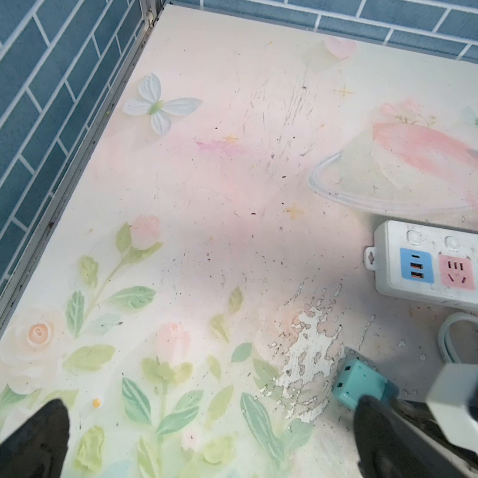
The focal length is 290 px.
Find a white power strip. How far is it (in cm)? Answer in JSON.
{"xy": [442, 266], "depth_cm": 32.5}
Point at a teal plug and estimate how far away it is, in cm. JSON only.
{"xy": [361, 382], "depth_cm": 29.1}
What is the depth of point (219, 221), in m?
0.38
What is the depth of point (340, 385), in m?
0.30
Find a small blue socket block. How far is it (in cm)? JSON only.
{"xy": [416, 261], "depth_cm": 32.7}
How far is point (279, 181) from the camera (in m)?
0.40
